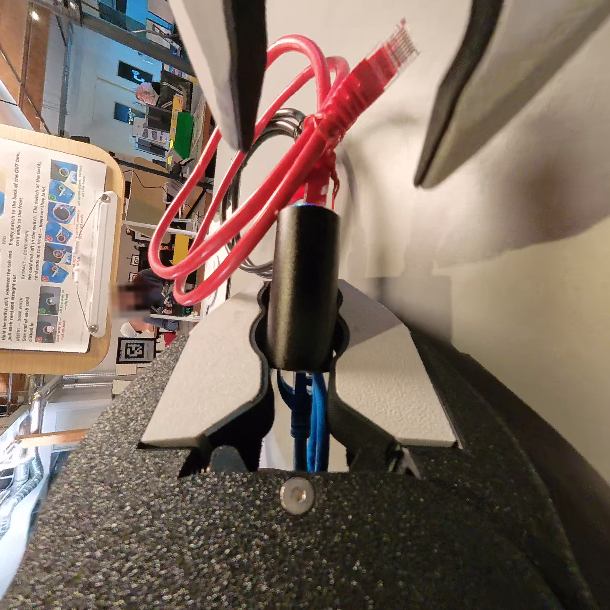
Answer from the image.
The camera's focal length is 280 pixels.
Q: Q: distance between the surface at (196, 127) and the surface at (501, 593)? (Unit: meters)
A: About 2.233 meters
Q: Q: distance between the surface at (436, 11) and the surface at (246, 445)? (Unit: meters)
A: About 0.197 meters
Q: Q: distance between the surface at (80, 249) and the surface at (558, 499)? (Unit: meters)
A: About 0.532 meters
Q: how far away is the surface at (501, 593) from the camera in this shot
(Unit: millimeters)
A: About 40 millimeters
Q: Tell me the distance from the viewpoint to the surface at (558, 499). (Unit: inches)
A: About 3.1 inches
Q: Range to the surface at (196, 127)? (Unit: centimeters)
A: About 178.7 centimeters
